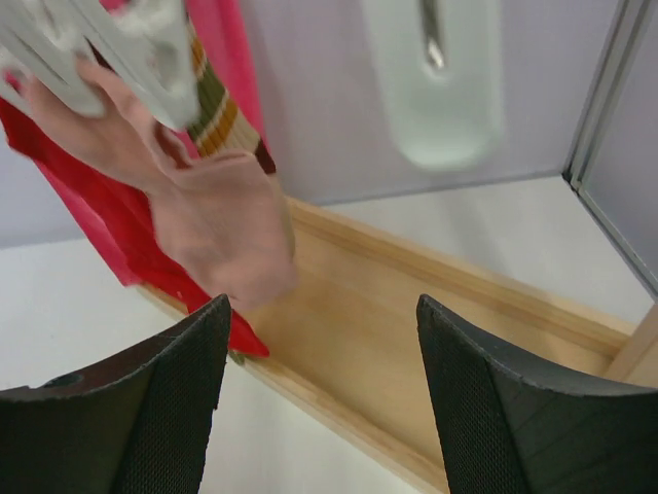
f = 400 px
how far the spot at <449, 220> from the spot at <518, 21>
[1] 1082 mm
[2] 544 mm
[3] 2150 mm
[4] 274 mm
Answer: [4]
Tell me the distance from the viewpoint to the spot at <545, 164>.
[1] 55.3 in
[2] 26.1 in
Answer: [2]
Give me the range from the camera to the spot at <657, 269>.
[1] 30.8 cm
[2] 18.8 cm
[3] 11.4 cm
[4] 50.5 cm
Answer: [4]
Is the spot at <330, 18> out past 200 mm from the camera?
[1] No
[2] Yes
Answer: [2]
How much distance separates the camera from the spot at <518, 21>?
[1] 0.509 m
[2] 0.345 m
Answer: [1]
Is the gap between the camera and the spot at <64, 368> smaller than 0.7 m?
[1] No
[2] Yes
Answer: [2]
